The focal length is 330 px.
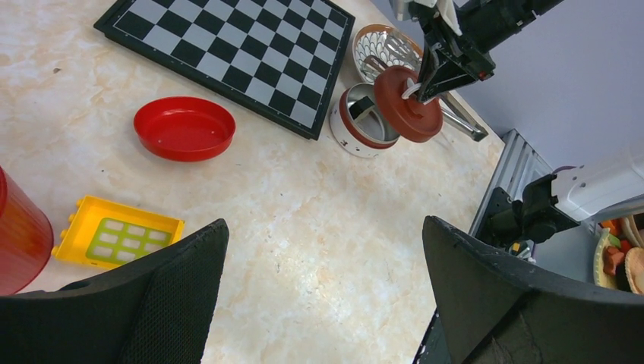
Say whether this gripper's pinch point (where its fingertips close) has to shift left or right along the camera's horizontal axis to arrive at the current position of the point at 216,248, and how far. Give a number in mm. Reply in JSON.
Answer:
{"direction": "left", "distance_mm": 44}

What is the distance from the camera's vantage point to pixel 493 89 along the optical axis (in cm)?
77.6

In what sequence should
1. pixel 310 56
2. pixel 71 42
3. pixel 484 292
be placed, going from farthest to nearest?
pixel 310 56, pixel 71 42, pixel 484 292

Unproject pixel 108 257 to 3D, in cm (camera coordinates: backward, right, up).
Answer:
(-33.5, -22.5, -7.8)

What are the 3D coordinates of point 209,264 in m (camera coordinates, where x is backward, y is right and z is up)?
(-0.122, -0.044, -0.031)

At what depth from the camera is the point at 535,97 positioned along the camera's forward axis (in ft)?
2.420

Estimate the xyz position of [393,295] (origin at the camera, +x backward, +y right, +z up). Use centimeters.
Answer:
(-47.4, 9.5, -16.4)

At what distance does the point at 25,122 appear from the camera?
34.6cm

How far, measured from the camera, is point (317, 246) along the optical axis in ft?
1.471

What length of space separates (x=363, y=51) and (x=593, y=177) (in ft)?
1.393

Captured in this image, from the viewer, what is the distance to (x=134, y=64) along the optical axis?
424mm

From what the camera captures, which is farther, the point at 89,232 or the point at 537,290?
the point at 89,232

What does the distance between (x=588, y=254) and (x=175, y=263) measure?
3.050 feet

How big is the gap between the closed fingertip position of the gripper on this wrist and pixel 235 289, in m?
0.276

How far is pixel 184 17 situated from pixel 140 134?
0.698 ft

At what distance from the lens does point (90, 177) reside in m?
0.354

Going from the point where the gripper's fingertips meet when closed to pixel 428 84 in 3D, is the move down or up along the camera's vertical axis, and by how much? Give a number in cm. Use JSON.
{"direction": "up", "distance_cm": 14.2}

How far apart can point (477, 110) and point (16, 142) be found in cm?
87.1

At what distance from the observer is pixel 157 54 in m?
0.422

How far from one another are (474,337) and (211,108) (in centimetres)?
40.8

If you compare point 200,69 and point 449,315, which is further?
point 200,69

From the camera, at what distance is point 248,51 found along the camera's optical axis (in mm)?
493

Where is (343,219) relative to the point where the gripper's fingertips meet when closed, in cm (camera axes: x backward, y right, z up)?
(-33.5, 2.4, -3.6)

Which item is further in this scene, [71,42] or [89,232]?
[71,42]

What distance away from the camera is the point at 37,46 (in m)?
0.379

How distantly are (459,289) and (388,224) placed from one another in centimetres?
41.6

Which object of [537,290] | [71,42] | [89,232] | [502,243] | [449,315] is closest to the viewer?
[537,290]
